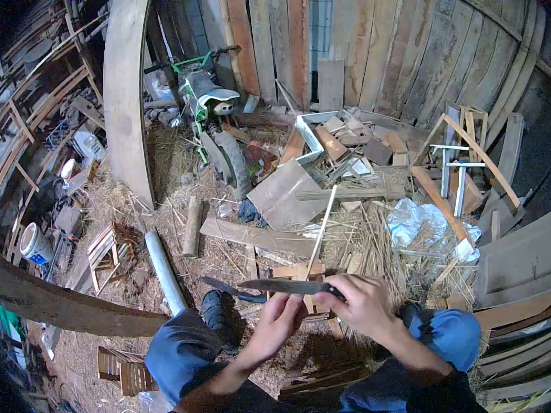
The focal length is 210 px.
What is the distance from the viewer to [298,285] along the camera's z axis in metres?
0.279

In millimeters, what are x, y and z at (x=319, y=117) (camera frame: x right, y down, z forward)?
(276, -568, 1241)

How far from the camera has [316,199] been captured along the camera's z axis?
3.118 feet

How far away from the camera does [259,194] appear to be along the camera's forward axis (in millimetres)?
1011

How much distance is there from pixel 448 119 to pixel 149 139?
1.911m

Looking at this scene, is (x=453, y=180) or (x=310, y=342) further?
(x=453, y=180)

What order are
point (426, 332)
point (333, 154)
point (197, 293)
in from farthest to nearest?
point (333, 154), point (197, 293), point (426, 332)

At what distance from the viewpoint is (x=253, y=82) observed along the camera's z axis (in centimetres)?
130.0

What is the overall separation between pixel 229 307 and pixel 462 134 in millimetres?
1375

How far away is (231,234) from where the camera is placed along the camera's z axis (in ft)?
3.224

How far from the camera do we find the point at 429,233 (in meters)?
0.836

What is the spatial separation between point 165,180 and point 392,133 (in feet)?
5.028

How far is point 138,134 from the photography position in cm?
93.1

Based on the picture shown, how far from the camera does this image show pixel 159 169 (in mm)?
1240

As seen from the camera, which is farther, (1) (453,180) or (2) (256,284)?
(1) (453,180)

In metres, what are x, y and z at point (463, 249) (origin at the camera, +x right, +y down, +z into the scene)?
(0.945, 0.217, 0.737)

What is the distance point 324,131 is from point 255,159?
0.459 meters

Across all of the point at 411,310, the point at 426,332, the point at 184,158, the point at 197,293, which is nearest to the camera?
the point at 426,332

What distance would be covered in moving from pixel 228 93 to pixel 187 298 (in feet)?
2.844

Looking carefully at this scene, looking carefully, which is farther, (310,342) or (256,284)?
(310,342)

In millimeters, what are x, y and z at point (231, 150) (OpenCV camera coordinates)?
(-199, -250, 918)

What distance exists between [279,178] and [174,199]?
674mm

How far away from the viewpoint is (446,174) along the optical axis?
0.850 meters
